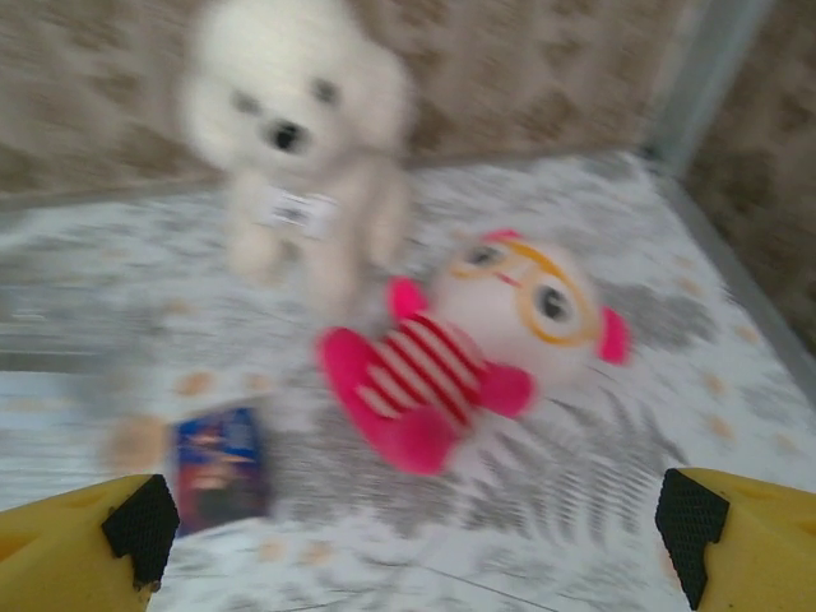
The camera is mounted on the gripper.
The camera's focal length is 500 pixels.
forward reach from fingertips to the pink plush toy seen at column 471, row 344: 19.9 centimetres.
the pink plush toy seen at column 471, row 344 side relative to gripper (left/right): Right.
